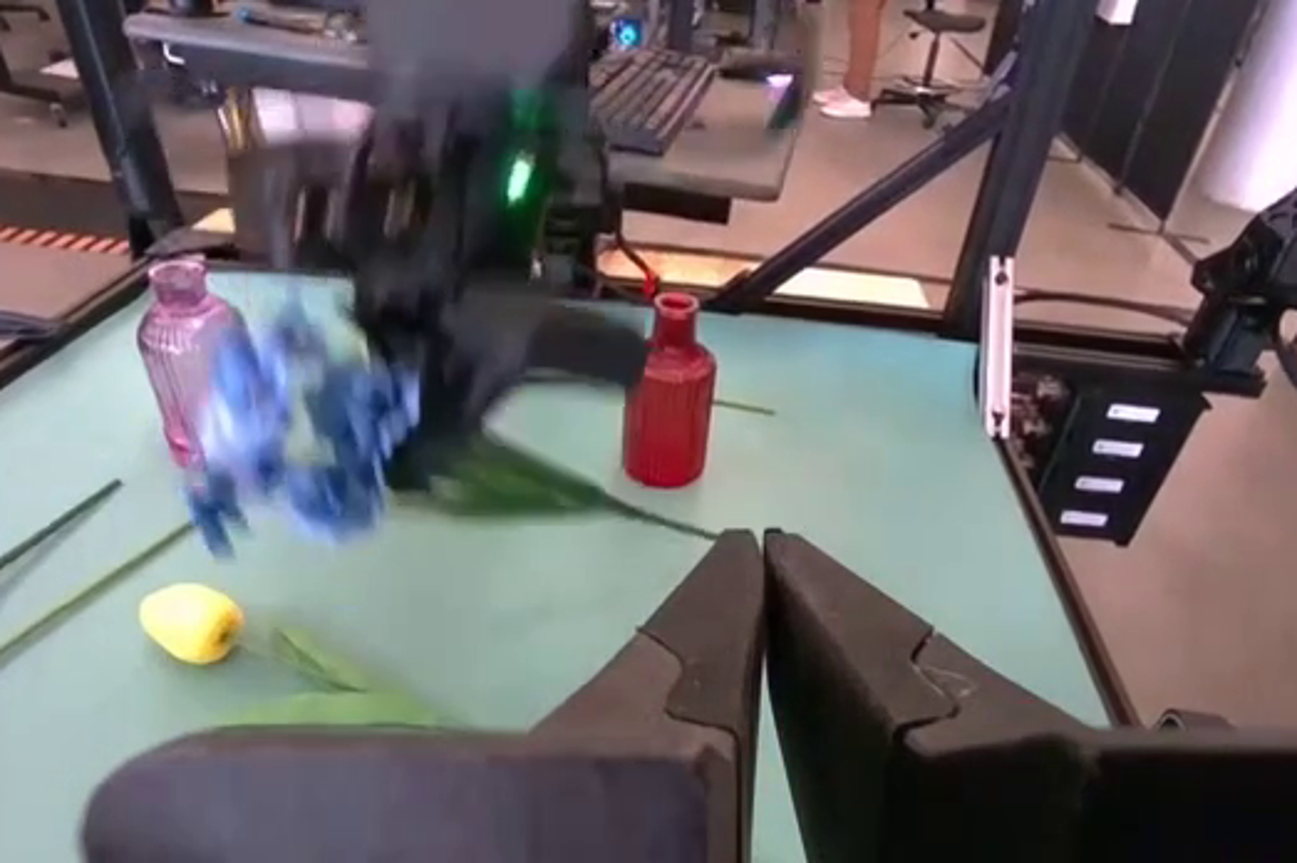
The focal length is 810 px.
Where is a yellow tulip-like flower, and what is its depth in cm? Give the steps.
Location: (192, 618)
Opposite edges: (144, 598), (235, 643)
Size in pixels = √((235 - 144)² + (643 - 598)²) = 102 px
Real size ≈ 4.9 cm
Depth = focal length × real size / size in pixels = 810 × 4.9 / 102 = 38.9 cm
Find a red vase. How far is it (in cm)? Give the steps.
Location: (670, 400)
Opposite edges: (659, 487), (681, 292)
Size in pixels = √((681 - 659)² + (487 - 292)²) = 196 px
Real size ≈ 13.0 cm
Depth = focal length × real size / size in pixels = 810 × 13.0 / 196 = 53.7 cm
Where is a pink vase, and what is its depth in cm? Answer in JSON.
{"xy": [192, 313], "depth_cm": 47.5}
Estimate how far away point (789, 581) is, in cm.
8.8
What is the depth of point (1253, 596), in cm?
164.2
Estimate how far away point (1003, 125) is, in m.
0.604
